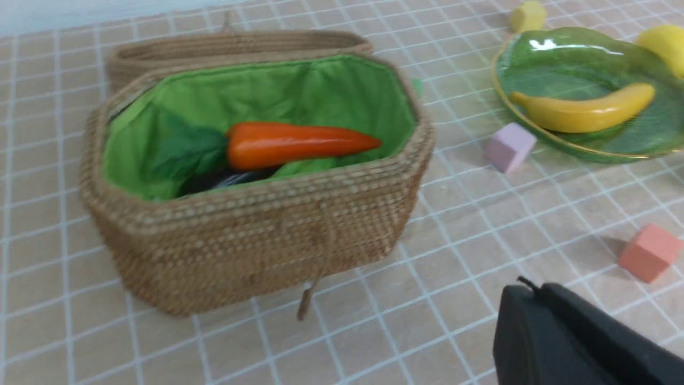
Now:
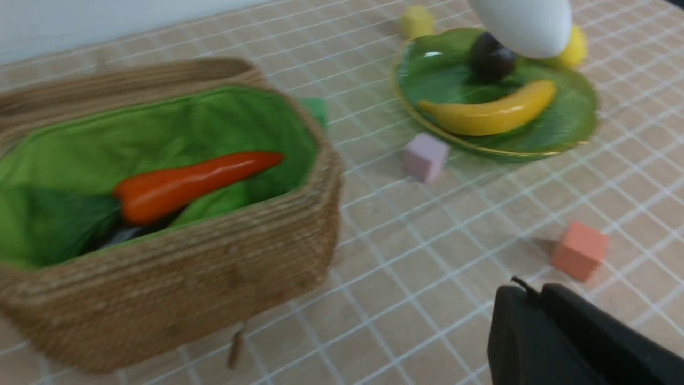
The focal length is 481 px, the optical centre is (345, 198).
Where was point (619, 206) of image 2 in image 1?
out of view
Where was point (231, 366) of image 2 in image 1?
[300, 317]
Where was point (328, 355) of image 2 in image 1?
[386, 322]
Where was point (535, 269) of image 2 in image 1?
[600, 266]
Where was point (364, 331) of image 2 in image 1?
[423, 304]
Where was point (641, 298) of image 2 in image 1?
out of view
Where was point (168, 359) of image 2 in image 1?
[240, 307]
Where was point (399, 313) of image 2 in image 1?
[456, 290]
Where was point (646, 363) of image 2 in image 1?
on the gripper
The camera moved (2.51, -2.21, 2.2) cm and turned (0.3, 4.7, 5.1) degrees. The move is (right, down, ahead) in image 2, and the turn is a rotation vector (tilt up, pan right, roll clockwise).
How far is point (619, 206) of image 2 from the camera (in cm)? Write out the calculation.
Same point in image 1: out of view, so can't triangulate
Depth by eye ~ 53.5 cm
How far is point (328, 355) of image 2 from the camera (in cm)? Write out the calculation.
Same point in image 1: (386, 322)
Lens distortion: small
Corrected for the turn = (386, 322) rotated by (-0.3, -4.7, -5.1) degrees = (357, 322)
Disparity in y = 322 - 355 = -33 px
Pixels from centre = 322 - 198 = 124 px
Depth = (focal length * move down - pixels from centre * move ahead) / disparity = (481 * (-2.21) - 124 * 2.2) / (-33) = (-1063.01 - 272.8) / (-33) = -1335.81 / (-33) = 40.5 cm
